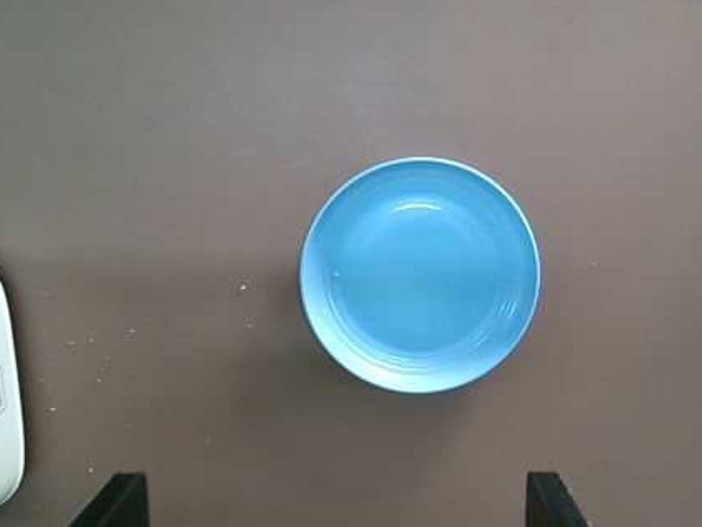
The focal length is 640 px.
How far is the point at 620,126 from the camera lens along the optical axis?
0.53 m

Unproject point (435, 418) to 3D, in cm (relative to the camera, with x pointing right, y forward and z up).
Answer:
(7.6, 57.3, -13.9)

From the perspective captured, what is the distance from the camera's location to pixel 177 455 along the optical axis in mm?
579

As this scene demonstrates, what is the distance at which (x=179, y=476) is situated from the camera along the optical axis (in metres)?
0.58

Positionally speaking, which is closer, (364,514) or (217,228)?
(217,228)

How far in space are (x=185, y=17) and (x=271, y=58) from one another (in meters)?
0.08

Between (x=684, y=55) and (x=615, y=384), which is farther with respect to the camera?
(x=615, y=384)

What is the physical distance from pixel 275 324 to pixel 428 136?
8.20 inches

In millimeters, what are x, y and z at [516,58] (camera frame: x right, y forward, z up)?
(139, 524, 172)

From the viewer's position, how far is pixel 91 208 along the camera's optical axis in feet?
1.79

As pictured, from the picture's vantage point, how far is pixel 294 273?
0.55m

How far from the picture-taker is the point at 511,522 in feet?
1.93

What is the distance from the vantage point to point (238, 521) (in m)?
0.59

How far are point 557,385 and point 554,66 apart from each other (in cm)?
27.8

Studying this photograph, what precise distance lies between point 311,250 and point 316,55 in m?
0.16

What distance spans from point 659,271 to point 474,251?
169mm

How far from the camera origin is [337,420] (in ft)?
1.88

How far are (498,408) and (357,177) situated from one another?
0.24 metres

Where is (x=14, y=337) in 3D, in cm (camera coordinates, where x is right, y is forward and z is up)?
(-28.9, 56.3, -6.4)

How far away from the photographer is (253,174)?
1.775ft
